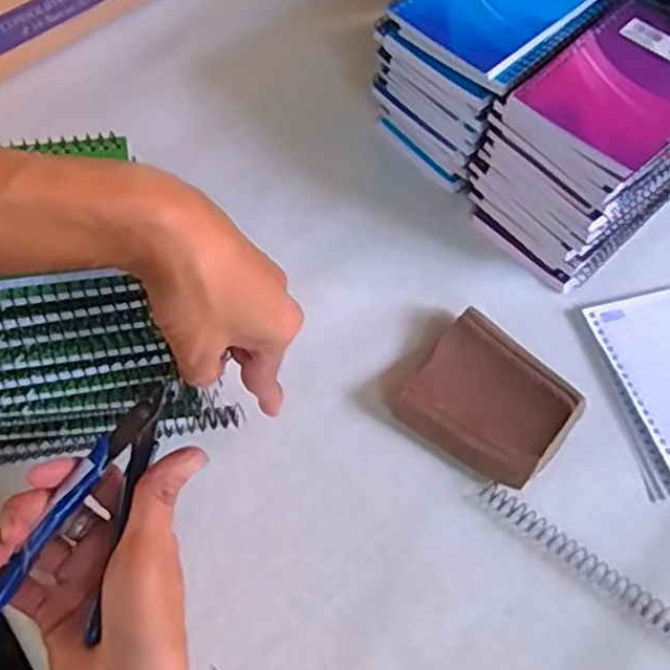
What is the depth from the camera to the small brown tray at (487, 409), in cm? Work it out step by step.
Edges: (427, 353), (554, 456)
Physical size parallel to the image plane ≈ 9.8 cm
Size in the image = √((554 − 427)² + (456 − 353)²) = 164 px
Focal length ≈ 720 px
Distance = focal length × physical size / size in the image = 720 × 9.8 / 164 = 43.0 cm
